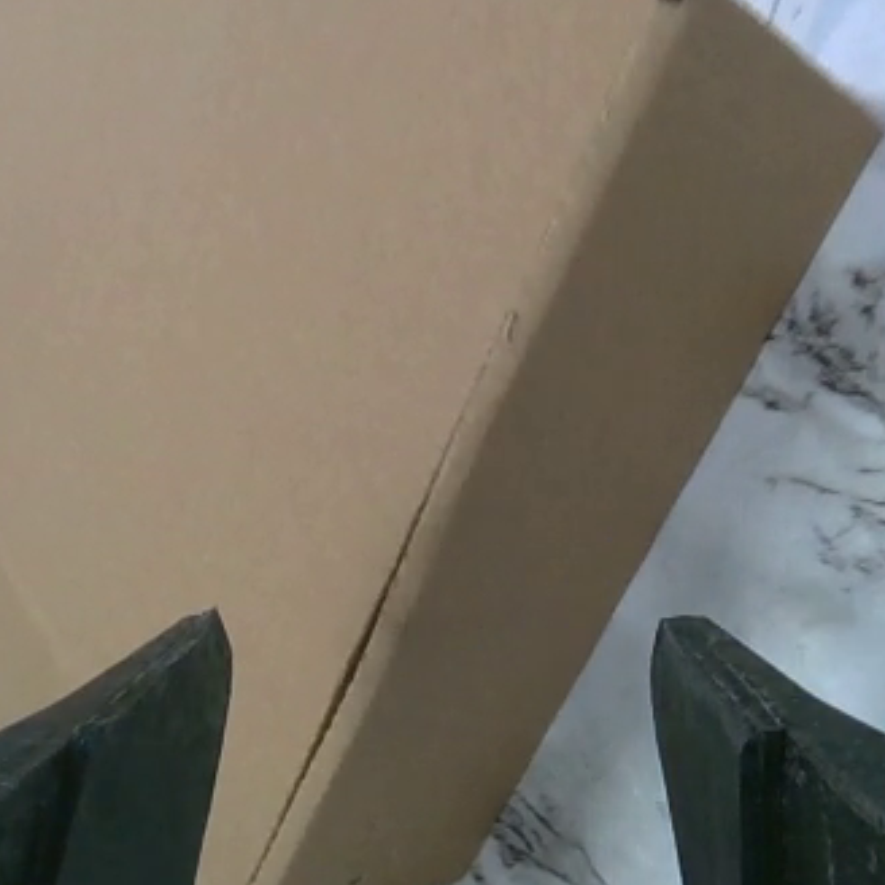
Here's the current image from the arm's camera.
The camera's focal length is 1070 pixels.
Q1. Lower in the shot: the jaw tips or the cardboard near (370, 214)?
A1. the jaw tips

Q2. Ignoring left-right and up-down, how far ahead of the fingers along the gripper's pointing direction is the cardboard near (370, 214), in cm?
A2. 6.9

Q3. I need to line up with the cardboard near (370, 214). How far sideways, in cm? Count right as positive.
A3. -1.2

